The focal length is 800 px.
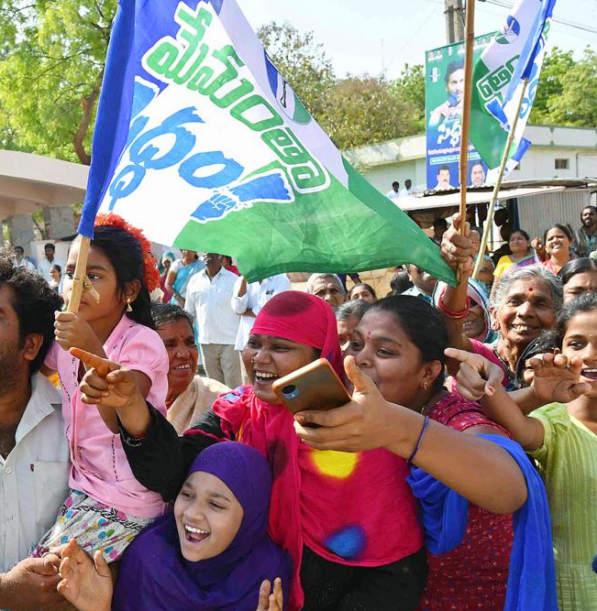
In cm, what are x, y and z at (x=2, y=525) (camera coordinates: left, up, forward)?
(84, -62, 220)

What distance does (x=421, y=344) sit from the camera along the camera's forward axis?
241 cm

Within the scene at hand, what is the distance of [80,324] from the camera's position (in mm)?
2043

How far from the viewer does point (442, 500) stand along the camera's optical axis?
2.11 m

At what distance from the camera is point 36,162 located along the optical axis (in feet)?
50.1

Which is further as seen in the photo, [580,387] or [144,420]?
[580,387]

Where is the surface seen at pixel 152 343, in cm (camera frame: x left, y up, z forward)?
(45, -12, 246)

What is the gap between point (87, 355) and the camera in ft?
6.29

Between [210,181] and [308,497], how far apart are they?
40.4 inches

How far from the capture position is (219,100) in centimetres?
253

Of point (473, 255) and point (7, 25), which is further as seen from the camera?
point (7, 25)

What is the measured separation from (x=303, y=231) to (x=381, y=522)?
3.13 feet

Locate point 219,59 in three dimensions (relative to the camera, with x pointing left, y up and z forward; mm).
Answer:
(249, 775, 2538)

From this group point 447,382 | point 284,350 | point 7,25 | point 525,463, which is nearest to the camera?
point 525,463

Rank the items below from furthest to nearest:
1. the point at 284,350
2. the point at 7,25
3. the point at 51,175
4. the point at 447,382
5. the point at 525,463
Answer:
the point at 7,25 > the point at 51,175 > the point at 447,382 > the point at 284,350 > the point at 525,463

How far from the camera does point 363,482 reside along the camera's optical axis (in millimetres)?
2157

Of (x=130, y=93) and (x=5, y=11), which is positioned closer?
(x=130, y=93)

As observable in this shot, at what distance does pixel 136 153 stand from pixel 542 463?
1.65 m

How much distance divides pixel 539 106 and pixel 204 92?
181 ft

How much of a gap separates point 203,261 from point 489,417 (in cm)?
723

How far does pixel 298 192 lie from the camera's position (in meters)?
2.58

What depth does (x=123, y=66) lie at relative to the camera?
7.70 ft

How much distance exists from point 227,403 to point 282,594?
67 cm
